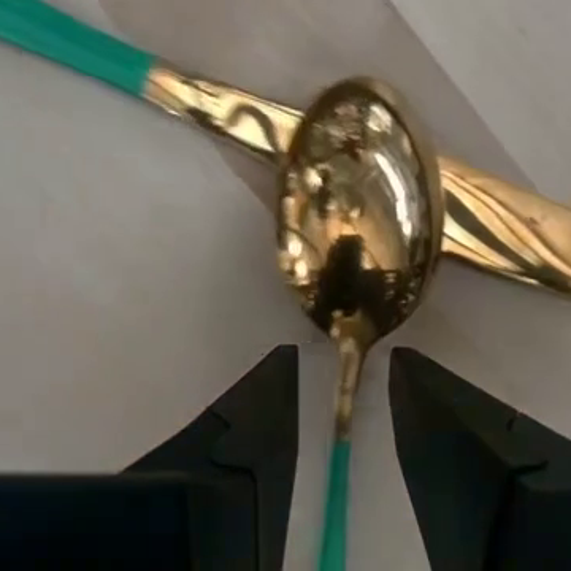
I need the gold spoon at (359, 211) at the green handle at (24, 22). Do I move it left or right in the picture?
Left

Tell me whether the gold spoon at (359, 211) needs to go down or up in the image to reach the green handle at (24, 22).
Up

